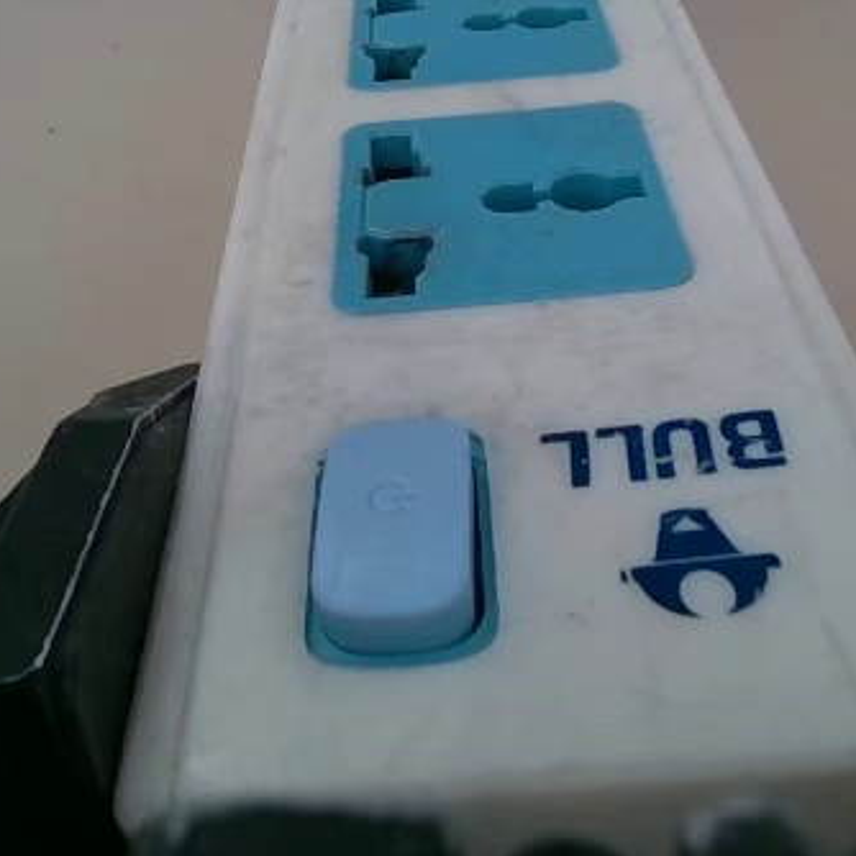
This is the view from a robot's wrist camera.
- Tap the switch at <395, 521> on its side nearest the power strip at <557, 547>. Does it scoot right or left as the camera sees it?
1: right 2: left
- 2
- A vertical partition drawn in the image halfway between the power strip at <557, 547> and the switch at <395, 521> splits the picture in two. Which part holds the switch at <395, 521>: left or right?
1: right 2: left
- 2
